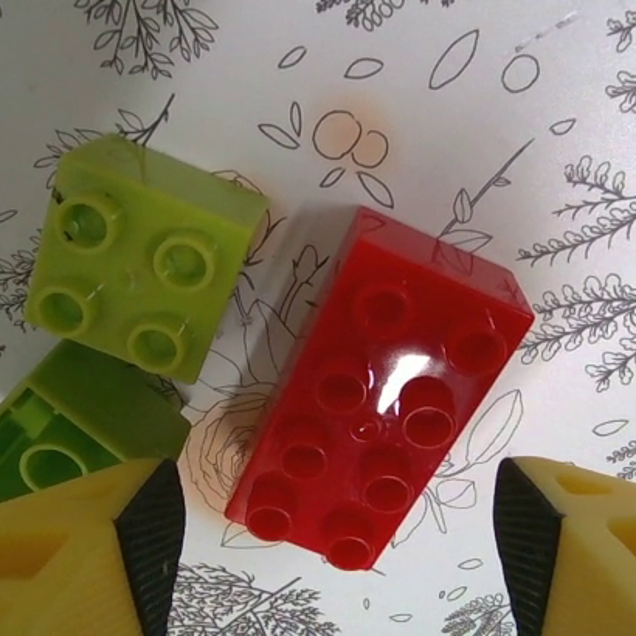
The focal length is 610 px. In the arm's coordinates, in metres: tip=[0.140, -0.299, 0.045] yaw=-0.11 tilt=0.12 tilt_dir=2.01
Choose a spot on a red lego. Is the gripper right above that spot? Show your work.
Red lego: pixel (419, 324)
Where the gripper would land: (342, 431)
Error right in the picture: about 0.013 m
Error up in the picture: about 0.022 m
Picture right, in the arm's axes = (cos(yaw), sin(yaw)) = (cos(-0.11), sin(-0.11)) = (0.994, -0.110)
Picture up, in the arm's axes = (-sin(yaw), cos(yaw)) = (0.110, 0.994)
Move = error right * picture right + error up * picture up = 0.013 * (0.994, -0.110) + 0.022 * (0.110, 0.994) = (0.015, 0.020) m
Goal = tip + move = (0.140, -0.299) + (0.015, 0.020) = (0.155, -0.279) m
Length of the move = sqrt(0.015^2 + 0.020^2) = 0.025 m
Lined up (within 0.02 m)? 0.025 >= 0.02, so no
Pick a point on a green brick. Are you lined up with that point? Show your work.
Green brick: pixel (146, 233)
Where the gripper would land: (342, 431)
Error right in the picture: about -0.030 m
Error up in the picture: about 0.038 m
Picture right, in the arm's axes = (cos(yaw), sin(yaw)) = (cos(-0.11), sin(-0.11)) = (0.994, -0.110)
Picture up, in the arm's axes = (-sin(yaw), cos(yaw)) = (0.110, 0.994)
Move = error right * picture right + error up * picture up = -0.030 * (0.994, -0.110) + 0.038 * (0.110, 0.994) = (-0.026, 0.041) m
Goal = tip + move = (0.140, -0.299) + (-0.026, 0.041) = (0.114, -0.258) m
Length of the move = sqrt((-0.026)^2 + 0.041^2) = 0.049 m
Lined up (within 0.02 m)? 0.049 >= 0.02, so no
